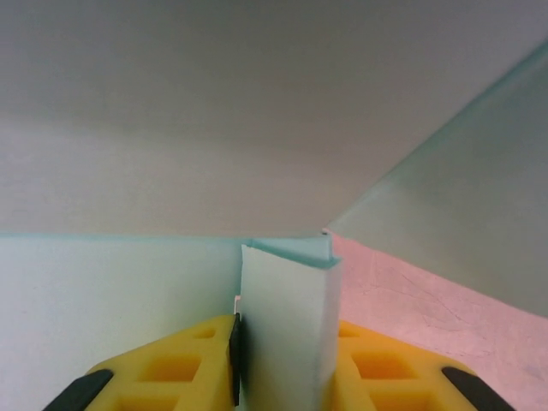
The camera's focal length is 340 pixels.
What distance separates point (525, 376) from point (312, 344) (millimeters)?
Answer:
231
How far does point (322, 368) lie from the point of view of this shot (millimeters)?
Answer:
63
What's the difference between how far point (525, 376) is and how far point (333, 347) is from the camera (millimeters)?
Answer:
150
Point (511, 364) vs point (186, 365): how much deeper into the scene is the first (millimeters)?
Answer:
146
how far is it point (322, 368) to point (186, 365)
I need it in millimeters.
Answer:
28
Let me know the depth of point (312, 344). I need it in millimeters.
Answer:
64
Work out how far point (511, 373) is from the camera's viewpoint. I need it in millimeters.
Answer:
213
